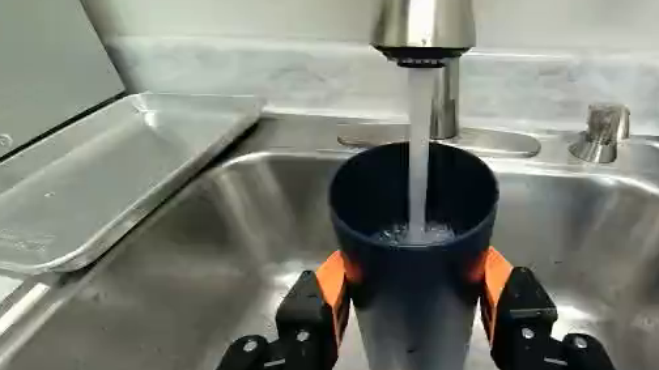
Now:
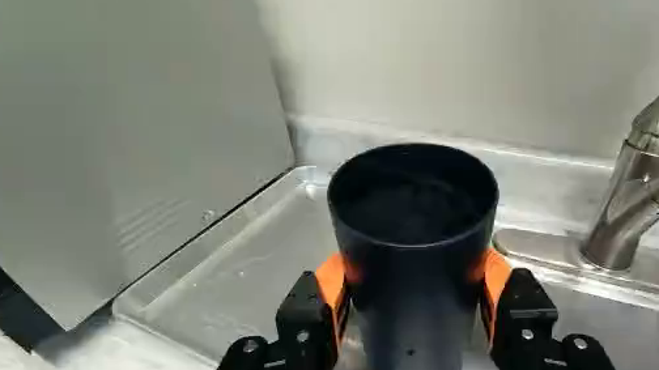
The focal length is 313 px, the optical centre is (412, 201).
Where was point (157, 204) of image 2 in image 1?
out of view
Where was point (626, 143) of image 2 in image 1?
hidden
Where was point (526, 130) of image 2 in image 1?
[360, 23]
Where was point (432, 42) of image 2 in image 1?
out of view
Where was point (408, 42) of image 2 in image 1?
out of view
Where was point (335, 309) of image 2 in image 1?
on the gripper
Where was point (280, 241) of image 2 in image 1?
[101, 164]
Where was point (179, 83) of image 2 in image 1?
out of view
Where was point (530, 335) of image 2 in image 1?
on the gripper
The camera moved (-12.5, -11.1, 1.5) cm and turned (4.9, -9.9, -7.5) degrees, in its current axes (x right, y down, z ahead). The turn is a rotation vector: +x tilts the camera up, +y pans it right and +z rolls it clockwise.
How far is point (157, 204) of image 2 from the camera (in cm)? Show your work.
In image 1: out of view, so can't triangulate
Depth by eye ~ 34.1 cm
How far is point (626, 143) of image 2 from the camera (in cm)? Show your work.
In image 1: hidden, so can't triangulate
Depth by eye ~ 30.8 cm
